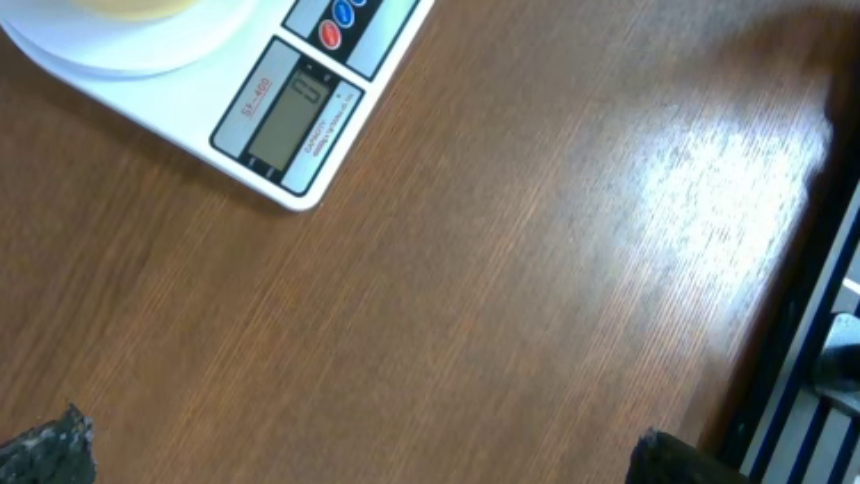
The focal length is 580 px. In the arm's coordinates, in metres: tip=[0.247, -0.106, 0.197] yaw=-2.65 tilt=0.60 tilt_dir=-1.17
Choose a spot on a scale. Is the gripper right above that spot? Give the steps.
Scale: pixel (251, 77)
Where the gripper would land: (342, 375)
Offset right in the picture ≈ -0.048 m
Offset up in the picture ≈ 0.150 m
Picture right, in the arm's axes = (cos(yaw), sin(yaw)) = (cos(-2.65), sin(-2.65)) = (-0.882, -0.472)
Picture up, in the arm's axes = (-sin(yaw), cos(yaw)) = (0.472, -0.882)
Move = offset right × picture right + offset up × picture up = -0.048 × (-0.882, -0.472) + 0.150 × (0.472, -0.882) = (0.113, -0.110) m
Target = tip + move = (0.247, -0.106) + (0.113, -0.110) = (0.360, -0.216) m
Distance to move = √(0.113² + (-0.110)²) = 0.158 m
Lined up (within 0.02 m)? 0.158 ≥ 0.02, so no
